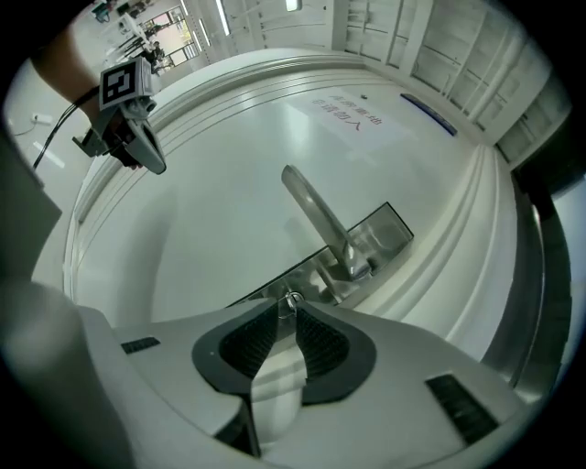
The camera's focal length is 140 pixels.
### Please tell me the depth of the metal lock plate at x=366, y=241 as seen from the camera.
About 0.180 metres.

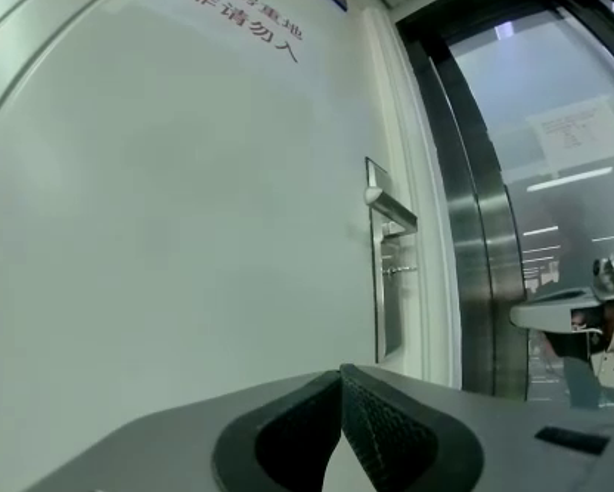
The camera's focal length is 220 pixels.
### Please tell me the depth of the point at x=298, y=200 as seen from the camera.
About 0.247 metres.

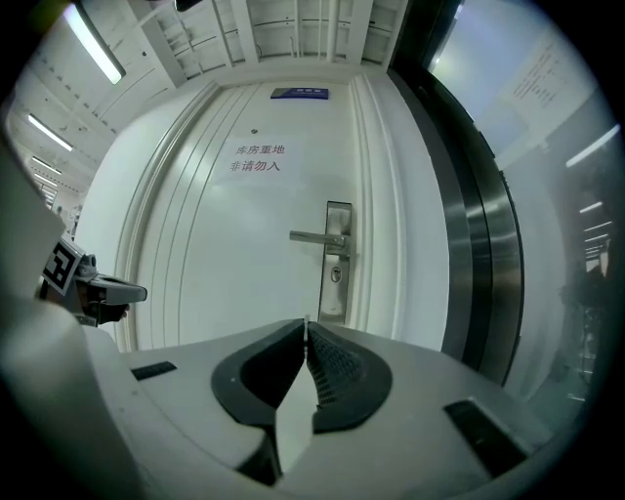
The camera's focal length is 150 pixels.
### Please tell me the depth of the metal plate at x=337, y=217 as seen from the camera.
About 0.407 metres.

